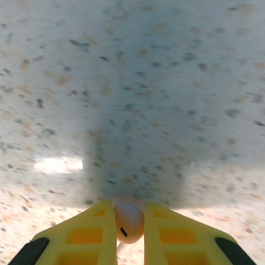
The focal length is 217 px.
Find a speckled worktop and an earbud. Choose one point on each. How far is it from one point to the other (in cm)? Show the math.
Speckled worktop: pixel (182, 83), depth ≈ 7.6 cm
Earbud: pixel (128, 221), depth ≈ 8.6 cm
Offset in the image plane ≈ 5.6 cm
Depth offset = 8.6 - 7.6 = 1.0 cm
Total distance = sqrt(offset in the image plane^2 + depth offset^2) = sqrt(5.6^2 + 1.0^2) = 5.7 cm
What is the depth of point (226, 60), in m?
0.073
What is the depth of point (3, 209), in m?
0.101
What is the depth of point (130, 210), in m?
0.088
